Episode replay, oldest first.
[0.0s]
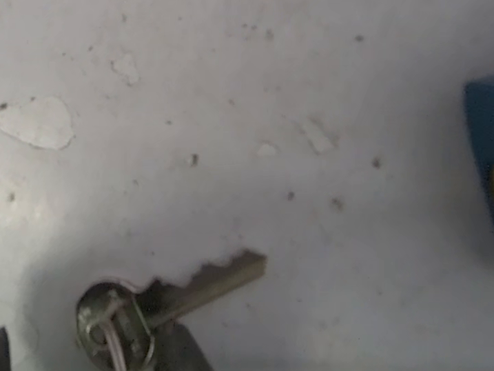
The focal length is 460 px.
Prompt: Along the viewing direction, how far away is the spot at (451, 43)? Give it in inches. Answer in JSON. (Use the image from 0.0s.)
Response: {"estimate_in": 4}

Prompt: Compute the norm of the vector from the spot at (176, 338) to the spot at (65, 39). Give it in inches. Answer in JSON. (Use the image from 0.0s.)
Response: {"estimate_in": 2}

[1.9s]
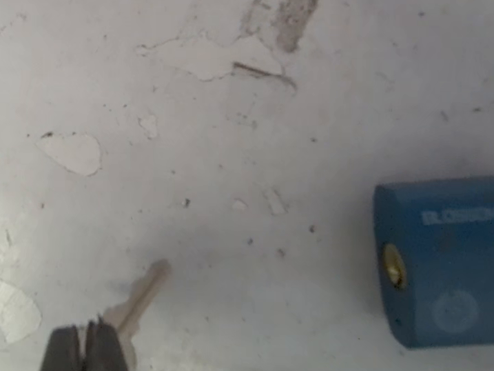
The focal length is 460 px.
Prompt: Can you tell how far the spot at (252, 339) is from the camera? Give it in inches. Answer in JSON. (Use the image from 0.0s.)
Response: {"estimate_in": 4}

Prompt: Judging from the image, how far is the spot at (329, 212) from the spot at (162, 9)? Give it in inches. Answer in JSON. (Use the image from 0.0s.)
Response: {"estimate_in": 2}

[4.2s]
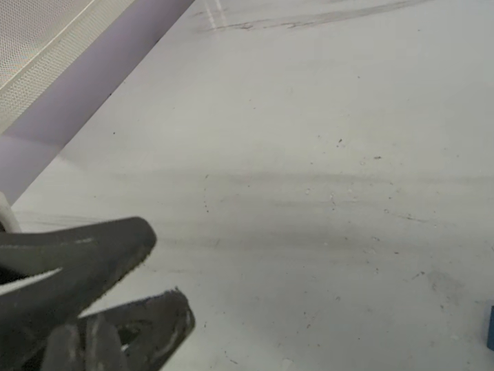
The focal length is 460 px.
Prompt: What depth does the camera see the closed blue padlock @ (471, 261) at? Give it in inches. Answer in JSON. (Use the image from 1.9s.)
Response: {"estimate_in": 6}

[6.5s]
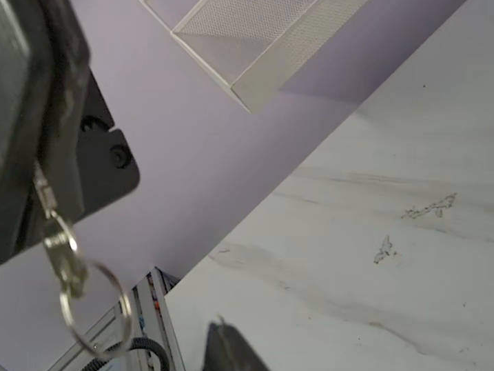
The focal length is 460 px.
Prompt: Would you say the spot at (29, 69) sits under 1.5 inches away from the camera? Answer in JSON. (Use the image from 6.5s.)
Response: {"estimate": false}

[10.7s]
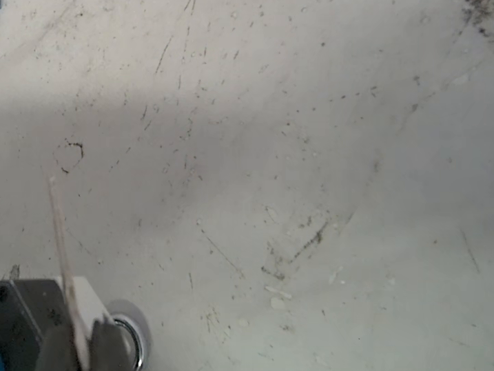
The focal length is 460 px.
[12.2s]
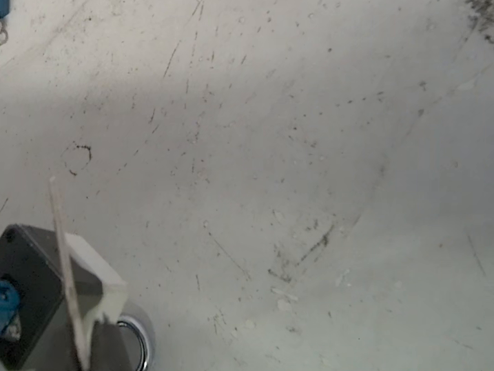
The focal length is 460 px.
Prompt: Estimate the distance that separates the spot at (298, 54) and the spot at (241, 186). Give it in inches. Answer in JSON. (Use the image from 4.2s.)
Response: {"estimate_in": 7}

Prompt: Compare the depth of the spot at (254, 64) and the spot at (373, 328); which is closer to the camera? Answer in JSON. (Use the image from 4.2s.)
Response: {"estimate": "spot at (373, 328)"}

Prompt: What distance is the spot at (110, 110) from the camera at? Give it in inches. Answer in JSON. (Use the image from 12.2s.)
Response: {"estimate_in": 11}

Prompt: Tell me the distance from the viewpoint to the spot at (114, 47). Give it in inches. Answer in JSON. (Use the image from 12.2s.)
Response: {"estimate_in": 11}

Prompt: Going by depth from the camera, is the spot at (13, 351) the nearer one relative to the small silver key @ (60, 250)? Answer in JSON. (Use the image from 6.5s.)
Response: {"estimate": false}

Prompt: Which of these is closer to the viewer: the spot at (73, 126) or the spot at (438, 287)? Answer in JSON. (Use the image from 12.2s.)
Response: {"estimate": "spot at (438, 287)"}

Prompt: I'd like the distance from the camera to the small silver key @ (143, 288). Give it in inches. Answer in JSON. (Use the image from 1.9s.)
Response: {"estimate_in": 5}

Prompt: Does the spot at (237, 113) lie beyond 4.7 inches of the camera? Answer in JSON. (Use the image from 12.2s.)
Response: {"estimate": true}

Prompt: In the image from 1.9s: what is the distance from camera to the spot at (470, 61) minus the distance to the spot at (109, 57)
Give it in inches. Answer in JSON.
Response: {"estimate_in": 1}

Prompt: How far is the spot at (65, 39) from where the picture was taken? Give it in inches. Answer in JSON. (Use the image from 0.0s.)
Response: {"estimate_in": 4}

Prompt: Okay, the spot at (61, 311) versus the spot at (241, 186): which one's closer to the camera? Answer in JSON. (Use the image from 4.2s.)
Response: {"estimate": "spot at (61, 311)"}

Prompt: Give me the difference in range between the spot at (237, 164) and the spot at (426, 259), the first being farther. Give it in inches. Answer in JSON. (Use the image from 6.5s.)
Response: {"estimate_in": 8}

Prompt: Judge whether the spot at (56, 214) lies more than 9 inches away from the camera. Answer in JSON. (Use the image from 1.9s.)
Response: {"estimate": false}

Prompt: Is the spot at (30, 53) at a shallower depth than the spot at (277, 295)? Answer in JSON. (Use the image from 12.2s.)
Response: {"estimate": false}

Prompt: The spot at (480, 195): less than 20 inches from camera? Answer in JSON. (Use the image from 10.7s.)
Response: {"estimate": true}

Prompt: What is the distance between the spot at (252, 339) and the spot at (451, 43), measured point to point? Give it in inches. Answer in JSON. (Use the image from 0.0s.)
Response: {"estimate_in": 3}

